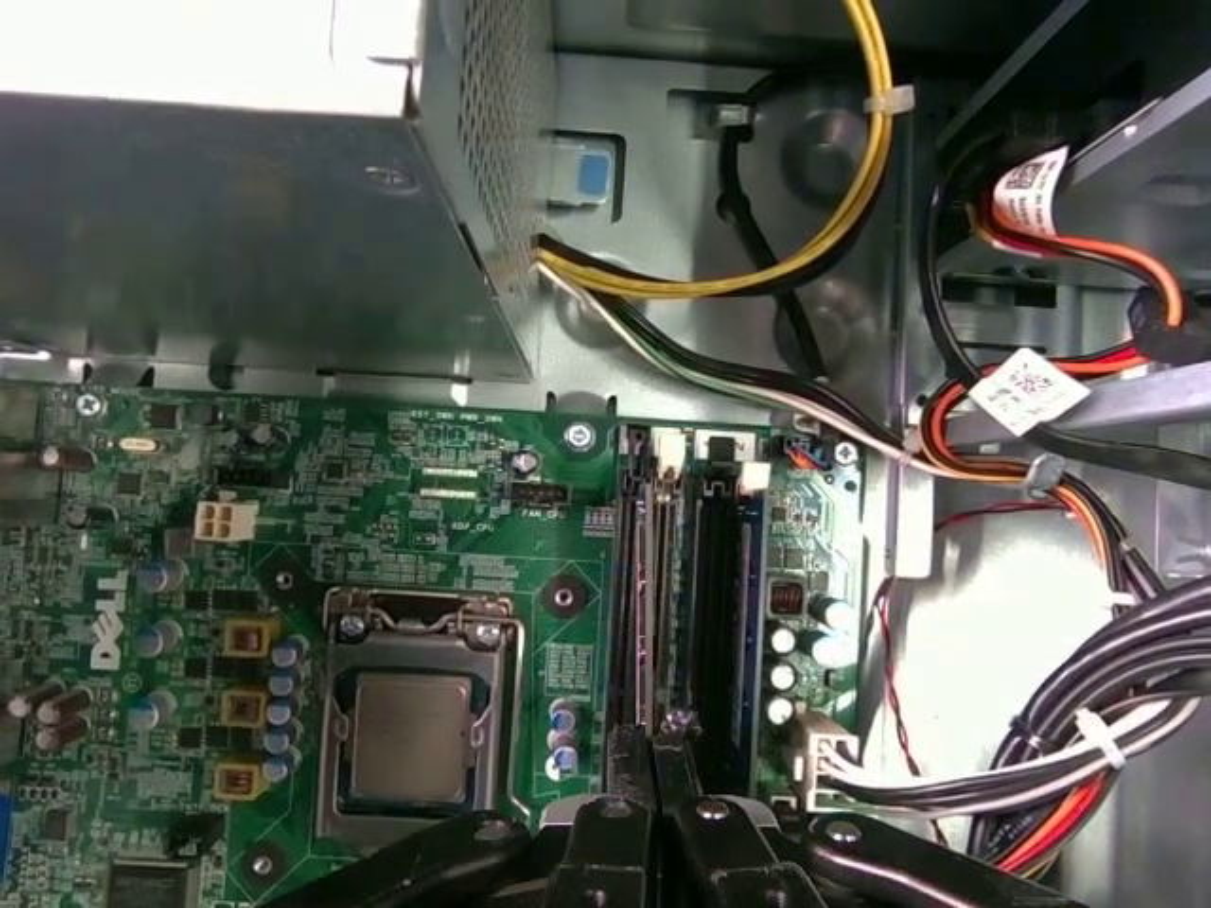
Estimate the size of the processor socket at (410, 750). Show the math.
Real span ≈ 3.4 cm
Endpoints: (410, 674), (410, 806)
Span in the image = 806 - 674 = 132 px
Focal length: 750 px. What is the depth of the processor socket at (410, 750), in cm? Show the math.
Depth = focal length · real span / span in the image = 750 · 3.4 / 132 = 19.3 cm
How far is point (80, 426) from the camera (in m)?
0.201
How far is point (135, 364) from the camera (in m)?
0.209
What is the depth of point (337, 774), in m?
0.193
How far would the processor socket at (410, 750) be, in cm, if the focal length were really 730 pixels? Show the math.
Depth = focal length · real span / span in the image = 730 · 3.4 / 132 = 18.8 cm
